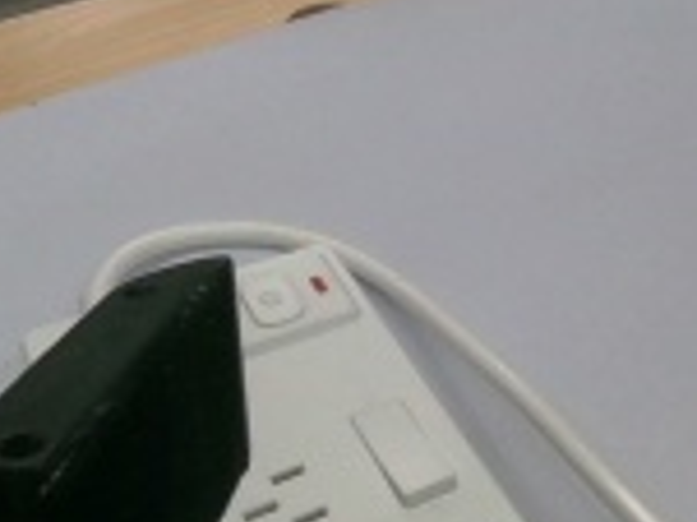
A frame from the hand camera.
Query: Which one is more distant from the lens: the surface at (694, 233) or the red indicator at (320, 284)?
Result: the surface at (694, 233)
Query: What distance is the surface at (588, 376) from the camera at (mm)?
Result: roughly 288 millimeters
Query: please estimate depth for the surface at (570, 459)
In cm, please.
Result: roughly 23.9 centimeters
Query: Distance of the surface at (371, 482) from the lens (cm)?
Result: roughly 23.3 centimeters
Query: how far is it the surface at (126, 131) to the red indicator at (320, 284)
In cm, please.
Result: roughly 12.9 centimeters
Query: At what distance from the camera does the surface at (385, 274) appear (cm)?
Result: roughly 30.5 centimeters
